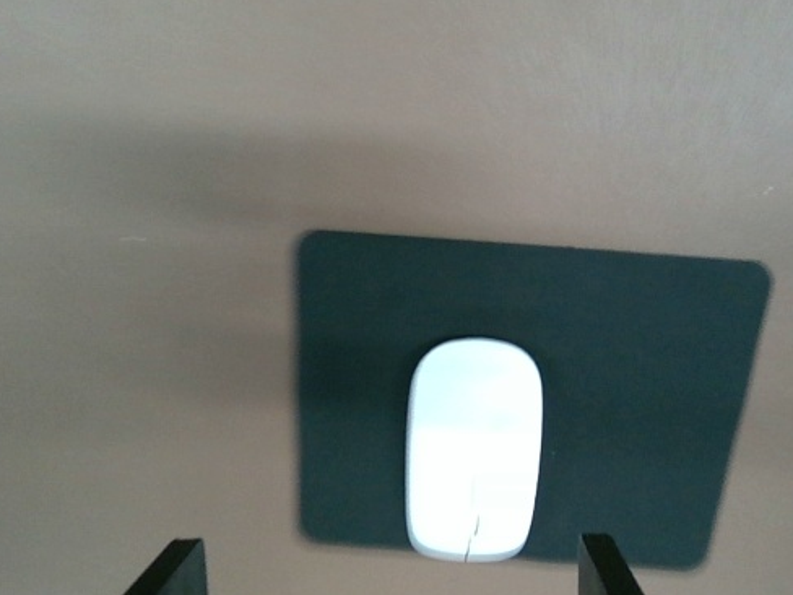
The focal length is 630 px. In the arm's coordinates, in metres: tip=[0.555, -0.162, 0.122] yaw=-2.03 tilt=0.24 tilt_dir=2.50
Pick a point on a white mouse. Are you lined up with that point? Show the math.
White mouse: pixel (475, 392)
Going straight down, the gripper lands at: (423, 359)
Error right in the image: about 0.023 m
Error up in the image: about -0.015 m
Image right, in the arm's axes = (cos(yaw), sin(yaw)) = (cos(-2.03), sin(-2.03)) = (-0.443, -0.896)
Image up, in the arm's axes = (-sin(yaw), cos(yaw)) = (0.896, -0.443)
Move = error right * image right + error up * image up = 0.023 * (-0.443, -0.896) + (-0.015) * (0.896, -0.443) = (-0.024, -0.014) m
Goal = tip + move = (0.555, -0.162) + (-0.024, -0.014) = (0.531, -0.176) m
Length of the move = sqrt((-0.024)^2 + (-0.014)^2) = 0.028 m
Lined up (within 0.02 m)? 0.028 >= 0.02, so no
